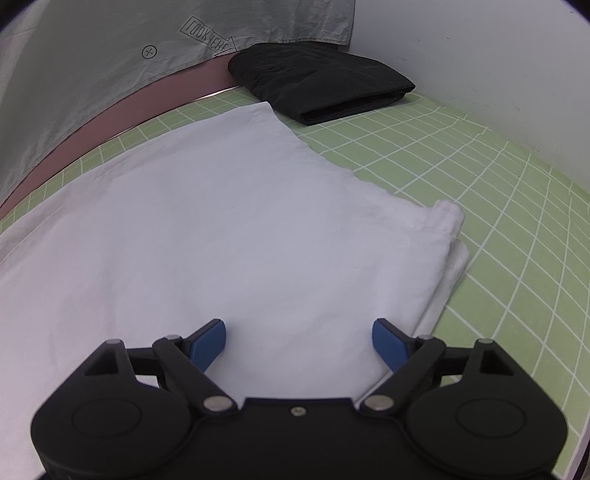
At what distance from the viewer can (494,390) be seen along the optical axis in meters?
0.05

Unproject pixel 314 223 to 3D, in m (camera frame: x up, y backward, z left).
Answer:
(0.025, -0.199, -0.010)

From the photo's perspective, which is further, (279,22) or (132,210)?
(279,22)

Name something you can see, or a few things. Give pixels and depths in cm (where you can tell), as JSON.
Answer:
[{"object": "white wall", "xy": [497, 55]}, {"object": "folded black garment", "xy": [325, 81], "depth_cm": 34.5}, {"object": "flat white leg fabric", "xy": [221, 228], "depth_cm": 19.6}]

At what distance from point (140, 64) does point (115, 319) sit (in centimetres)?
43.9

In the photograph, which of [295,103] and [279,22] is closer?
[295,103]

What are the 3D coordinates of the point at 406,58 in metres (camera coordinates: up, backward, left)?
(0.384, -0.401, -0.206)

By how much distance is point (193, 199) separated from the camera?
0.21 meters

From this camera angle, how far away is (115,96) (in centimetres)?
32.7

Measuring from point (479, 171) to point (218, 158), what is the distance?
29.7 cm

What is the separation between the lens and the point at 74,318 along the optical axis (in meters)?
0.14

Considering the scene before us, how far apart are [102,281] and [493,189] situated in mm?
386

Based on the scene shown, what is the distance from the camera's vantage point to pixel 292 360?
139 mm

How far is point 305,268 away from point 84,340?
0.521ft

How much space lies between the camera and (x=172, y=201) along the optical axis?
0.21 m

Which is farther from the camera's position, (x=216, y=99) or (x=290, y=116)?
(x=216, y=99)

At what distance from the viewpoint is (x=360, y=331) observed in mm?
149

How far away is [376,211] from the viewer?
0.20 metres
